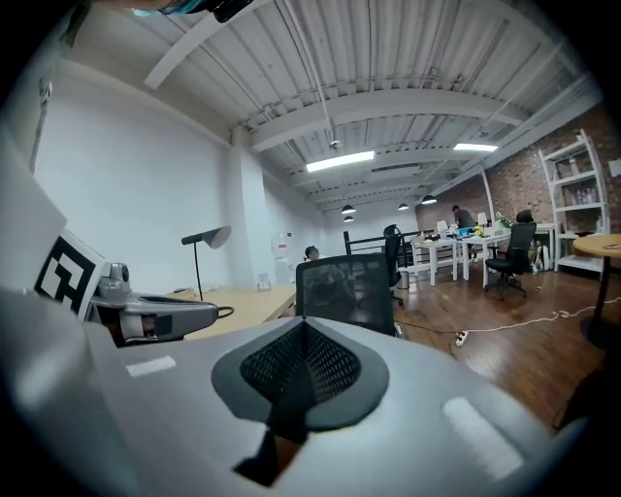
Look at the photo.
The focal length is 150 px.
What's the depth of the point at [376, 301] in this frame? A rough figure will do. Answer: 62 cm
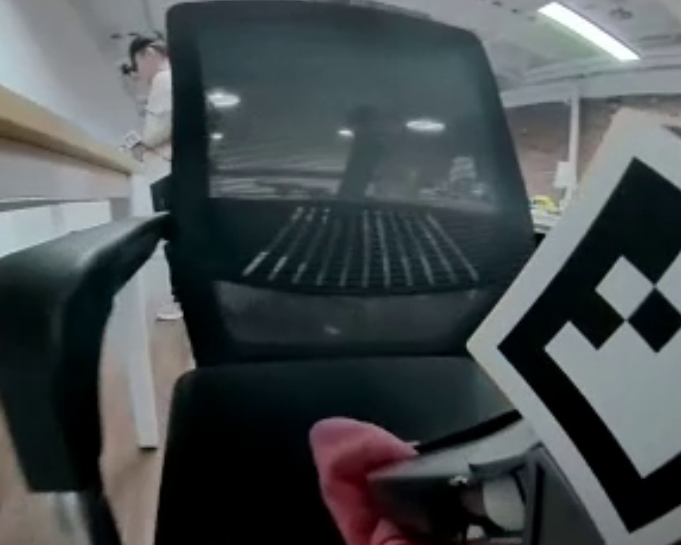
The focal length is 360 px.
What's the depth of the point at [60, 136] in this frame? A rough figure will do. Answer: 27 cm
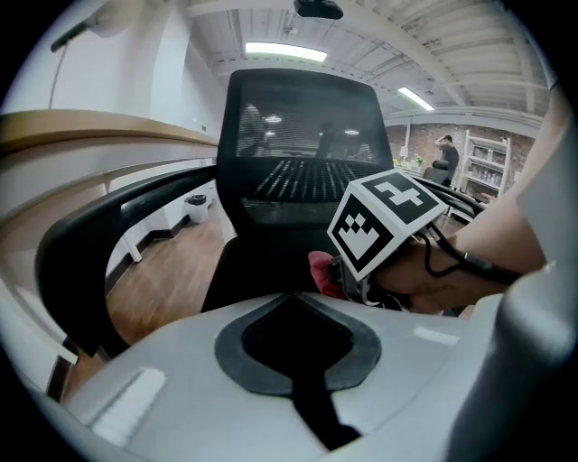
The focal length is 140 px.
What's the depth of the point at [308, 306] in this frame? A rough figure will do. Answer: 9 cm
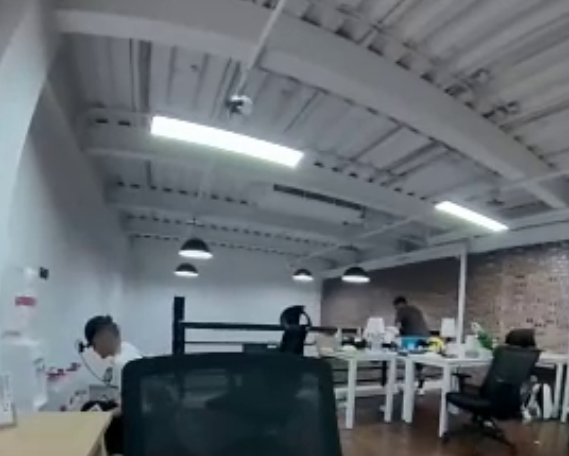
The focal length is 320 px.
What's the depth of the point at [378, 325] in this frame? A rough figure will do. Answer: 321 cm
